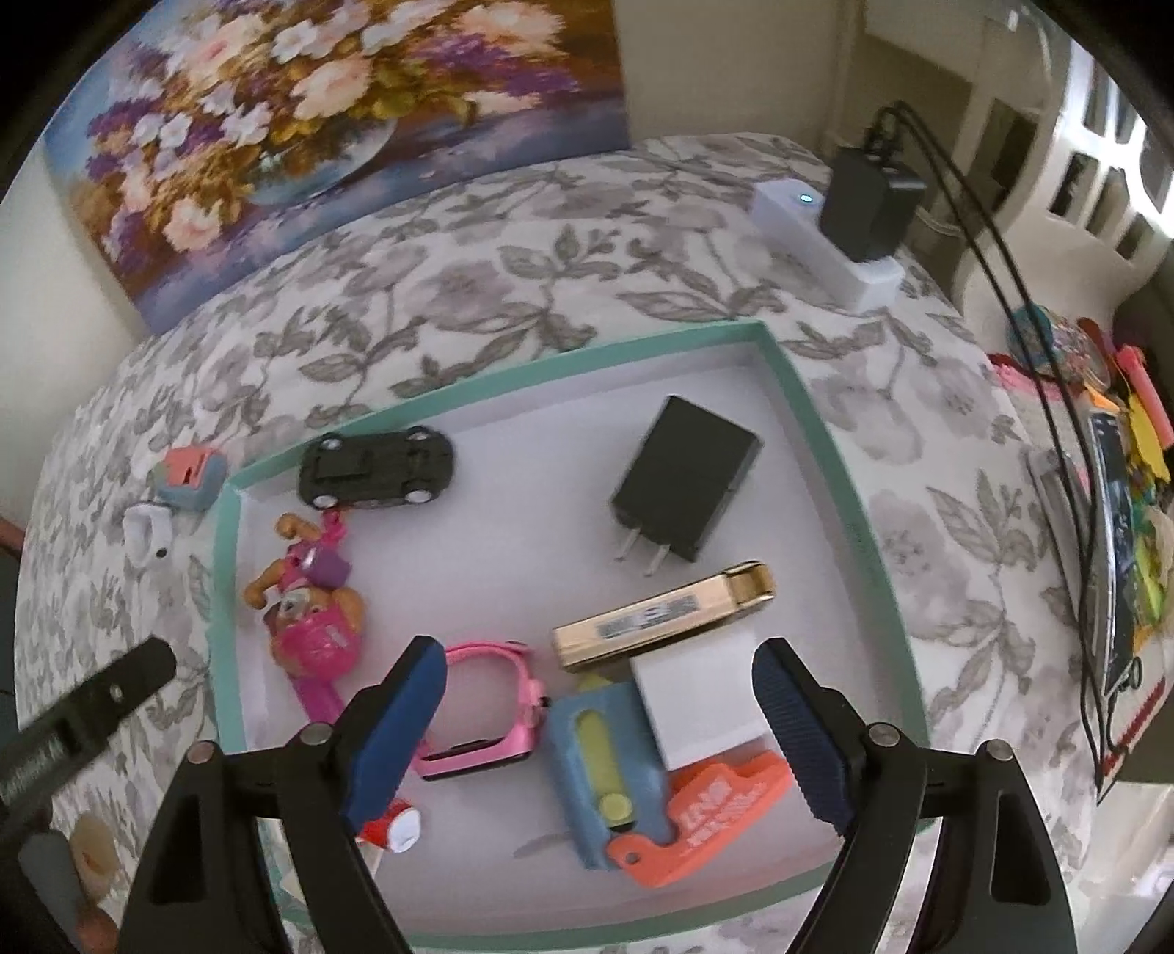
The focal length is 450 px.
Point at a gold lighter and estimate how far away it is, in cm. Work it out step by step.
Location: (660, 616)
Opposite edges: (557, 655), (772, 579)
Apparent size = √((772 - 557)² + (655 - 579)²) = 228 px
True size ≈ 8.0 cm
Depth = focal length × true size / apparent size = 450 × 8.0 / 228 = 15.8 cm
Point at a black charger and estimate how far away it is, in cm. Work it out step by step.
Location: (682, 487)
Opposite edges: (650, 540), (717, 415)
Apparent size = √((717 - 650)² + (540 - 415)²) = 142 px
True size ≈ 5.4 cm
Depth = focal length × true size / apparent size = 450 × 5.4 / 142 = 17.1 cm
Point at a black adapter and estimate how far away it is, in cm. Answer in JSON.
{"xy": [866, 197], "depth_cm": 16.1}
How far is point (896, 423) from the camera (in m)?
0.195
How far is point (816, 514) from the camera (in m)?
0.180
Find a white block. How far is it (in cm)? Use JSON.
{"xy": [698, 696], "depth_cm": 13.5}
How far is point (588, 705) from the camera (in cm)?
14.5
